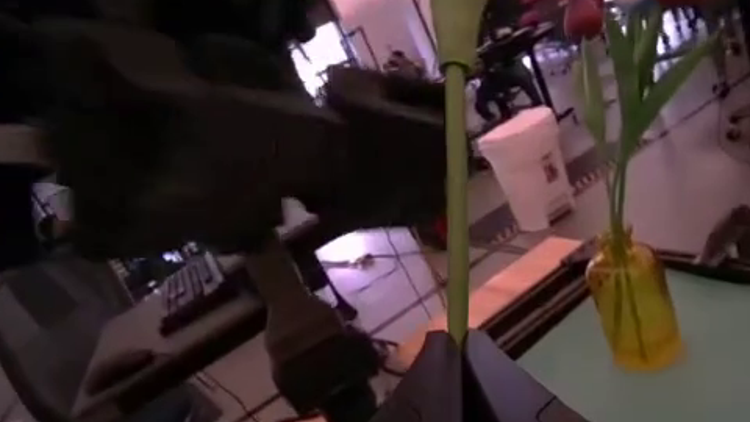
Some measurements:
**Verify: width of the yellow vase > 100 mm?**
No.

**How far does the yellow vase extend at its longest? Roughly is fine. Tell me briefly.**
It's about 123 mm long.

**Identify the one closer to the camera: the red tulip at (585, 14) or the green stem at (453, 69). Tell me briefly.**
The green stem is nearer.

